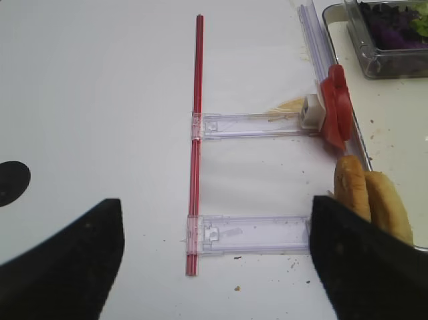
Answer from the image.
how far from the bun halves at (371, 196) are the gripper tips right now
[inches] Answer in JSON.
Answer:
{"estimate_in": 7.3}
